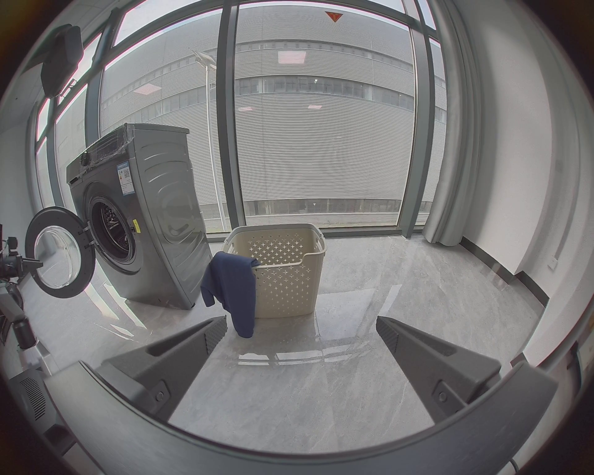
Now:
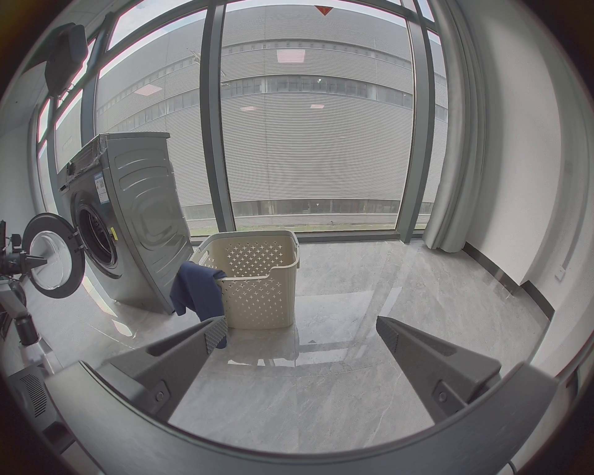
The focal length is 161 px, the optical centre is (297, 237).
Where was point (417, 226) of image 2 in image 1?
[417, 223]
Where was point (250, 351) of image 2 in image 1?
[276, 338]
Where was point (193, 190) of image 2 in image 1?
[204, 187]
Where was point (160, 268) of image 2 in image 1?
[179, 263]
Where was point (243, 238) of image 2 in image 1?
[265, 231]
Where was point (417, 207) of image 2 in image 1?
[417, 204]
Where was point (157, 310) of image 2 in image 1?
[176, 306]
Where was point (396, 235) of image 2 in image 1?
[398, 231]
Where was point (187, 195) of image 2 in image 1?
[197, 193]
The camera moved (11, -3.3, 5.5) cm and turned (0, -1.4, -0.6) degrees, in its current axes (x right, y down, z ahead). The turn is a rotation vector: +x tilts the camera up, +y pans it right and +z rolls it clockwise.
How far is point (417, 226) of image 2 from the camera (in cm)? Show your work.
Same point in image 1: (417, 223)
Lens distortion: too large to triangulate
Depth by eye ≈ 127.4 cm
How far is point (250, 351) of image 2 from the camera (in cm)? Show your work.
Same point in image 1: (276, 338)
Lens distortion: too large to triangulate
Depth by eye ≈ 53.3 cm
